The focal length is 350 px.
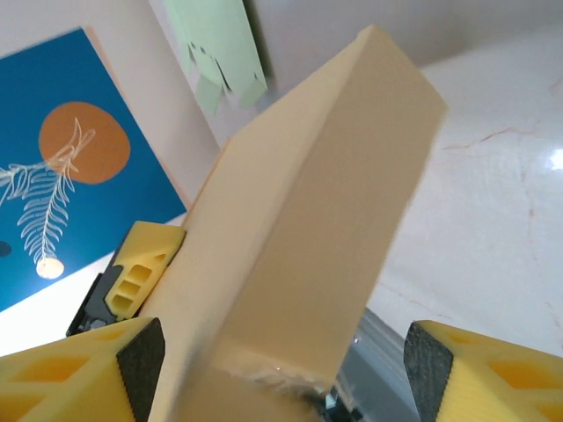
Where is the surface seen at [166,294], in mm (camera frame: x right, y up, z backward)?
(-53, -39, -162)

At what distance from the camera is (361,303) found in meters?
0.102

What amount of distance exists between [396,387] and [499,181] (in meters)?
0.380

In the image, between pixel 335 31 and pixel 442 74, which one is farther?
pixel 335 31

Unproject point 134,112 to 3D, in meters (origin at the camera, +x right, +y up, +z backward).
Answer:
(-0.299, 0.204, -0.707)

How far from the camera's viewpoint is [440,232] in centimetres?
19.7

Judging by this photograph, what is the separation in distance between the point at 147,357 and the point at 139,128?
0.715 meters

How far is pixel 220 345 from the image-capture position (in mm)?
87

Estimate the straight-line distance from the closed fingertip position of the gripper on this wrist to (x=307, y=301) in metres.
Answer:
0.011

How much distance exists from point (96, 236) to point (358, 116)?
2.514 feet

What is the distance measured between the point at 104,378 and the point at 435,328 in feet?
0.240

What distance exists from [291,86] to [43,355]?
0.816 feet

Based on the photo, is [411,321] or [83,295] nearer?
[411,321]

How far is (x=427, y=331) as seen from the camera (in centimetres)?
8.1

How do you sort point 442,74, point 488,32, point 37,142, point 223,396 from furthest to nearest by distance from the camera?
point 37,142, point 442,74, point 488,32, point 223,396

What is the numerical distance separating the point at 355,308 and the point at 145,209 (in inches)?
28.87

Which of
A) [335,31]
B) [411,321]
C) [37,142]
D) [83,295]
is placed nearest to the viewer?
[335,31]

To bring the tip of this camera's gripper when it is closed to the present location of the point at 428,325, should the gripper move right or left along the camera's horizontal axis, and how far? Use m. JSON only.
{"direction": "right", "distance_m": 0.035}

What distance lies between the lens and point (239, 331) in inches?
3.49

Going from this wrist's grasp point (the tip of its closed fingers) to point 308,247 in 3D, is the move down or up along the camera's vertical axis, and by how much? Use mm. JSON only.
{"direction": "up", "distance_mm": 24}

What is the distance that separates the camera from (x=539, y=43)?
0.104 meters

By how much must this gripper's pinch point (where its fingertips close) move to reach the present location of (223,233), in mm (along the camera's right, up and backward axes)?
(-22, 25, -33)

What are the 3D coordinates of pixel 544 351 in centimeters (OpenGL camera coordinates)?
(13.1, -6.9, -16.9)

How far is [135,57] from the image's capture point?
26.90 inches

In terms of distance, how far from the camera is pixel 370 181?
10.1 centimetres

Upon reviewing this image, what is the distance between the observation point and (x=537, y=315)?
16.1cm

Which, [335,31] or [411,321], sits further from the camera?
[411,321]
